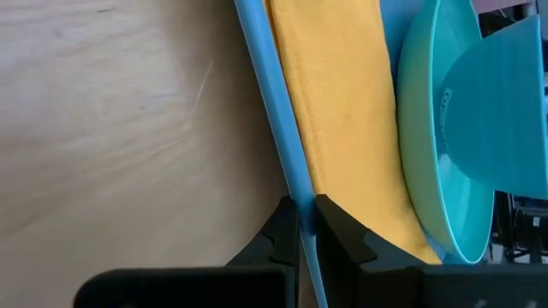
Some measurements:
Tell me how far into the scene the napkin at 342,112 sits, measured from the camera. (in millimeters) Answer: About 147mm.
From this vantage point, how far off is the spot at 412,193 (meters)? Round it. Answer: About 0.20m.
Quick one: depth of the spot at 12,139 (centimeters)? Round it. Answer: About 7cm.
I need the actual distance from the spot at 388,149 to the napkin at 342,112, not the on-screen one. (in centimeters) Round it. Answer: About 6cm.
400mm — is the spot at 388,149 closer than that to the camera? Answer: Yep.
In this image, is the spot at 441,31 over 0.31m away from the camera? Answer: Nope.
